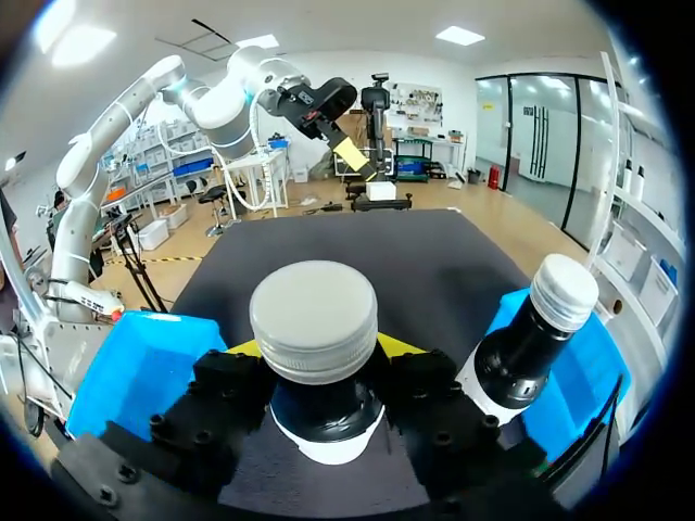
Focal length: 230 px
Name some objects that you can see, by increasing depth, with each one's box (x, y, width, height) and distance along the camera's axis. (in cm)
1. white box: [138, 219, 31, 32], 200.4 cm
2. white box: [366, 181, 30, 20], 237.6 cm
3. white box: [161, 204, 27, 26], 244.8 cm
4. red fire extinguisher: [488, 165, 12, 25], 322.5 cm
5. blue plastic bin: [187, 157, 27, 16], 324.2 cm
6. white storage bin: [292, 168, 16, 15], 377.5 cm

